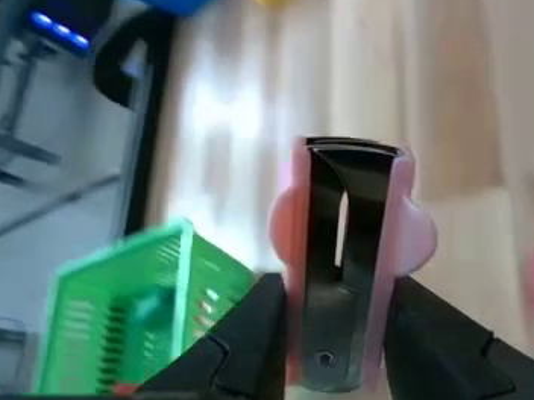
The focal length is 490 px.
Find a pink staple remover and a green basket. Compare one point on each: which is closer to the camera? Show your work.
Pink staple remover: at (355, 168), depth ≈ 8.9 cm
Green basket: at (140, 299), depth ≈ 34.0 cm
Comparison: 8.9 < 34.0
Closer: pink staple remover
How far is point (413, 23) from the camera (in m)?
0.261
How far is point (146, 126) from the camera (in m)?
0.426
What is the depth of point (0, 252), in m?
3.328
